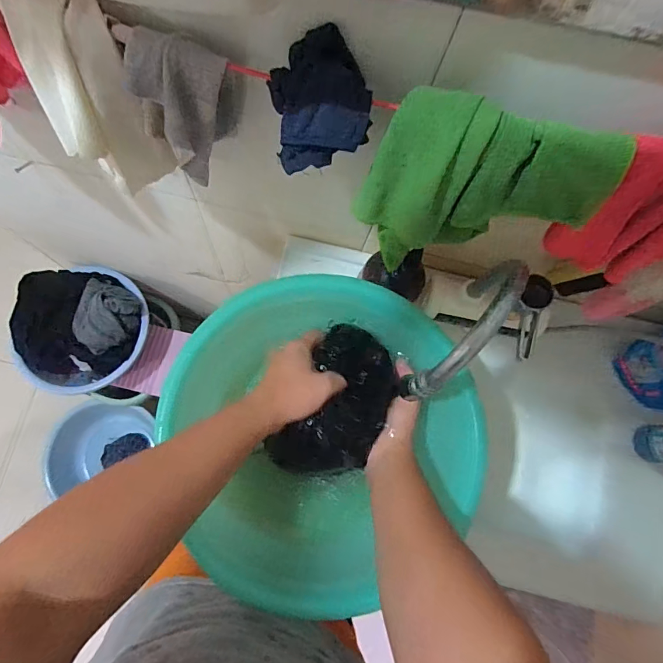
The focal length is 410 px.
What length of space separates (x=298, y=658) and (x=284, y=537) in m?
0.128

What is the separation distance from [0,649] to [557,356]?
2.270 feet

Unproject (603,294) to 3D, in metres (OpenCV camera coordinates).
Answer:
(0.295, -0.039, 0.498)

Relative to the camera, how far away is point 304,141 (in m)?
0.314

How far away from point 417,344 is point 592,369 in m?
0.278

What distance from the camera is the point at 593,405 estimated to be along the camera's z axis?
0.611 metres

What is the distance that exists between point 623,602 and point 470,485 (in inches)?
11.27

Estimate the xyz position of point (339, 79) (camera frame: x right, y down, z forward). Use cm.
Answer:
(0.3, -18.0, 30.7)

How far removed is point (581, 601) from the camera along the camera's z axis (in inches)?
22.61

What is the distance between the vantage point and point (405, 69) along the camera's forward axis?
31.9 centimetres

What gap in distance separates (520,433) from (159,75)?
2.173ft

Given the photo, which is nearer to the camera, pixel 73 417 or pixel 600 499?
pixel 600 499

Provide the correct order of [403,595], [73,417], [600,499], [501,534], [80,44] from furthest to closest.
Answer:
[73,417] → [501,534] → [600,499] → [403,595] → [80,44]

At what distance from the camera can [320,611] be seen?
0.405 metres

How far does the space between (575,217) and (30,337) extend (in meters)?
1.026

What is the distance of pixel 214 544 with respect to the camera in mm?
407

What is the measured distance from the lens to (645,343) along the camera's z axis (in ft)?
1.951

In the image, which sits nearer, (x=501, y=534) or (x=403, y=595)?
(x=403, y=595)

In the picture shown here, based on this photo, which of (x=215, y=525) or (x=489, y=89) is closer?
(x=489, y=89)

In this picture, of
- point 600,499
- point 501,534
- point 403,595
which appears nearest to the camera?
point 403,595

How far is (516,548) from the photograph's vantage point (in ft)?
2.107

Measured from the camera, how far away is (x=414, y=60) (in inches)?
12.41

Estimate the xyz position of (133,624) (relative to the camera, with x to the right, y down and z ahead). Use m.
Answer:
(-0.226, 0.333, 0.432)
